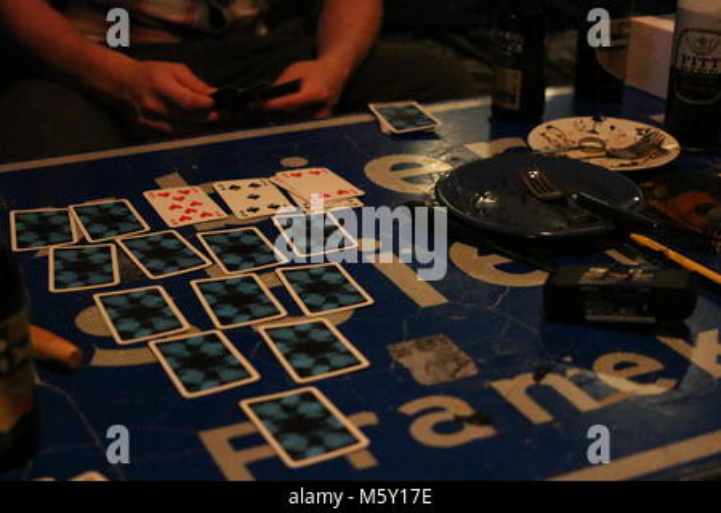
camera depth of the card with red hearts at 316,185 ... 151 centimeters.
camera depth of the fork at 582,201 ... 139 centimeters.
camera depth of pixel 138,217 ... 144 centimeters.
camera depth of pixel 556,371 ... 119 centimeters.
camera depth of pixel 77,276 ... 132 centimeters.
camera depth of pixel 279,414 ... 114 centimeters.
